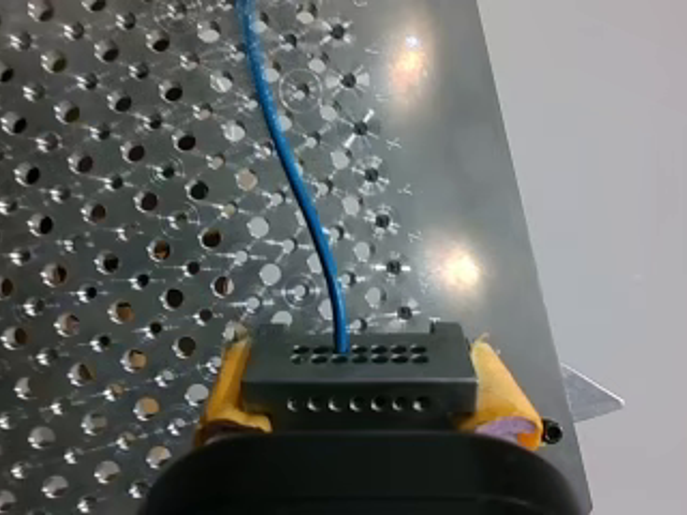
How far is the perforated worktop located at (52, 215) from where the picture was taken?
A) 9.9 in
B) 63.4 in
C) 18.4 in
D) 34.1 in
A

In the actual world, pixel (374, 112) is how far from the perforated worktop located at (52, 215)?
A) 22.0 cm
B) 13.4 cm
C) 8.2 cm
B

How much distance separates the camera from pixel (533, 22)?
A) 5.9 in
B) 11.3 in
B

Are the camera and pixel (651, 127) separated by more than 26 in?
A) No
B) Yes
A

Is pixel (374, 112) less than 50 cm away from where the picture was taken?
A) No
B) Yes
B

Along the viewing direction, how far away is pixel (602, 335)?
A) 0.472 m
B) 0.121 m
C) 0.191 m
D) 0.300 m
D

